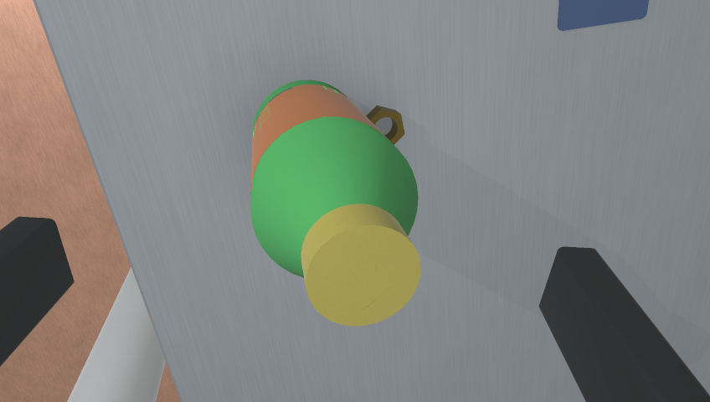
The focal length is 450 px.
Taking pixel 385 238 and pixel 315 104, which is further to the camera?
pixel 315 104

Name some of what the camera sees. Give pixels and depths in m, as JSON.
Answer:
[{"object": "bottle", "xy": [334, 203], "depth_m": 0.124}, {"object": "nut", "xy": [395, 118], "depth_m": 0.235}]

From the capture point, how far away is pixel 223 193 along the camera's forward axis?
0.24 meters

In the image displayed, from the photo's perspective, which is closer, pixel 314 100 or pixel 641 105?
pixel 314 100

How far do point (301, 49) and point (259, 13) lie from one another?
2.5 cm

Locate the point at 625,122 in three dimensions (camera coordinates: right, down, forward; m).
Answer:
(0.166, -0.048, 0.276)

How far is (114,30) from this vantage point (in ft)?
0.67

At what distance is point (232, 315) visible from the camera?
27.5 centimetres

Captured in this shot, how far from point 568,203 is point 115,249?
1.04 meters

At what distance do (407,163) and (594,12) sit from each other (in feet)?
0.56

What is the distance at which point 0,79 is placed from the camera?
873 mm

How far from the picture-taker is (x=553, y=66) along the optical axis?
0.25 meters

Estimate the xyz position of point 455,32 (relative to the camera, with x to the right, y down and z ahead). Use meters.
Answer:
(0.052, -0.088, 0.234)

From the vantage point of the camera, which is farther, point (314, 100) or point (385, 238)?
point (314, 100)

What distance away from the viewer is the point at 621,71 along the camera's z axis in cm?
26.2

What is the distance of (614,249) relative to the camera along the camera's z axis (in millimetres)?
316

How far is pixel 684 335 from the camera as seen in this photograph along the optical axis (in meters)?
0.37

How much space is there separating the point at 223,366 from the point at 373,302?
20.8cm
